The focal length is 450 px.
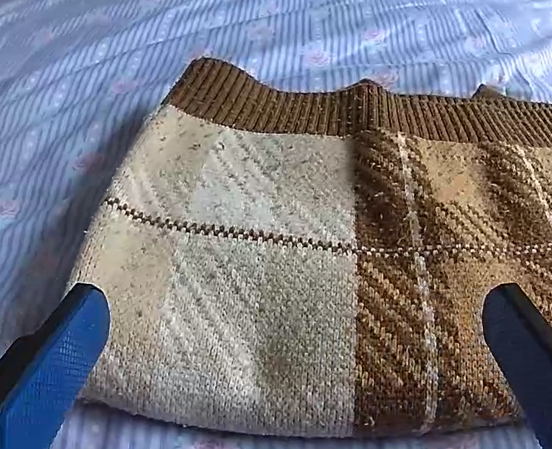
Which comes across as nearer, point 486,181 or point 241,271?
point 241,271

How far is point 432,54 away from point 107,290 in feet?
1.12

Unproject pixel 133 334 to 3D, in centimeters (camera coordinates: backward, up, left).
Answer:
(-18.0, -4.7, 5.9)

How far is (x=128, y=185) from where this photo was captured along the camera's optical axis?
8.84 inches

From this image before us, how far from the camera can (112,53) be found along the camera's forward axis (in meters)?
0.38

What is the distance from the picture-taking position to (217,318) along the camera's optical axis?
18.9cm

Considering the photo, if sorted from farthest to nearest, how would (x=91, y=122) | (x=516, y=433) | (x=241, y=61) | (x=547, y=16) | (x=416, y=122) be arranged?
(x=547, y=16)
(x=241, y=61)
(x=91, y=122)
(x=416, y=122)
(x=516, y=433)

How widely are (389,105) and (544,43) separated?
0.27 metres

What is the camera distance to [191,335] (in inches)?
7.20

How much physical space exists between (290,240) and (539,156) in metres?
0.17

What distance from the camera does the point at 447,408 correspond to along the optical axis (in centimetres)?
16.3

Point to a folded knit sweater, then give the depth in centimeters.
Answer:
(374, 248), 21.1 centimeters

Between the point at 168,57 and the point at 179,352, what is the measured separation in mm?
278

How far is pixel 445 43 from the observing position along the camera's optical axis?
389 millimetres

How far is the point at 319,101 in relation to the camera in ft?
0.96

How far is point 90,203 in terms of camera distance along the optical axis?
0.26 metres

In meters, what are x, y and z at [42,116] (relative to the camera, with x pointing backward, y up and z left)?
(-0.317, 0.079, 0.186)

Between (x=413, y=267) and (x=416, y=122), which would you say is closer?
(x=413, y=267)
